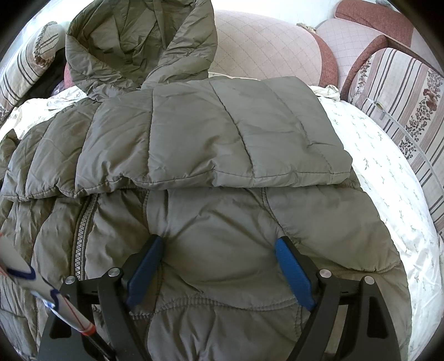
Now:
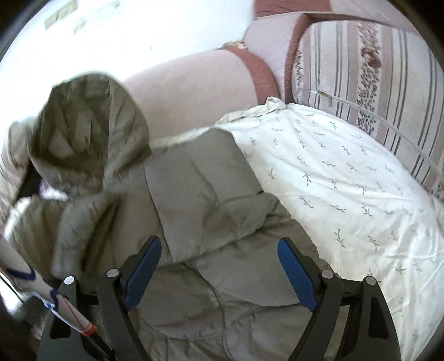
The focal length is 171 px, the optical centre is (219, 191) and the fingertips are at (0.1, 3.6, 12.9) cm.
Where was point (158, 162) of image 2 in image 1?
[229, 82]
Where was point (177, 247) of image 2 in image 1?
[267, 164]
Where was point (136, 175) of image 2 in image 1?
[200, 84]
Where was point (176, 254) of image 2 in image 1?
[263, 173]
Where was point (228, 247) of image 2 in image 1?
[315, 190]
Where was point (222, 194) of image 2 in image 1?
[312, 136]
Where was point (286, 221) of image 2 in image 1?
[358, 187]
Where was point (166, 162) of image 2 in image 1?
[241, 84]
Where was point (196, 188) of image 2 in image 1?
[283, 119]
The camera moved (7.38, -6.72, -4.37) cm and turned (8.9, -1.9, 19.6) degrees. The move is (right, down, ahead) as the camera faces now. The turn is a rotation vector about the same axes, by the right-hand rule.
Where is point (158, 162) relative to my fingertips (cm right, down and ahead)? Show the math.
Same point in image 1: (229, 82)
Lens distortion: significant, but it mostly cancels in the depth
With the camera's turn undone = (229, 82) rotated by (-8.9, 1.9, -19.6) degrees = (204, 118)
Shift in x = 204 - 158 = 46 px
Pixels from centre = 204 - 219 = -15 px
Depth = (focal length * move right - pixels from centre * move ahead) / shift = (171 * 7.38 - (-15) * (-4.37)) / 46 = (1261.98 - 65.55) / 46 = 1196.43 / 46 = 26.0 cm
Right of the camera: about -9.9 cm
Down from the camera: about -4.6 cm
Offset = (right, down, depth) - fingertips = (-9.9, -4.6, 26.0) - (0.1, 3.6, 12.9) = (-10.0, -8.2, 13.1) cm
Between the fingers? no
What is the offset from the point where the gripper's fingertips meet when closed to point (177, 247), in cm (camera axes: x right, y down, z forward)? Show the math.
Same point in image 1: (267, 164)
Lens distortion: small
With the camera's turn undone = (267, 164) rotated by (-8.9, 1.9, -19.6) degrees = (265, 175)
Shift in x = 265 - 177 = 88 px
Pixels from centre = 265 - 219 = 46 px
Depth = (focal length * move right - pixels from centre * move ahead) / shift = (171 * 7.38 - 46 * (-4.37)) / 88 = (1261.98 - (-201.02)) / 88 = 1463 / 88 = 16.6 cm
Right of the camera: about -4.3 cm
Down from the camera: about 5.7 cm
Offset = (right, down, depth) - fingertips = (-4.3, 5.7, 16.6) - (0.1, 3.6, 12.9) = (-4.4, 2.1, 3.7) cm
Between the fingers? no
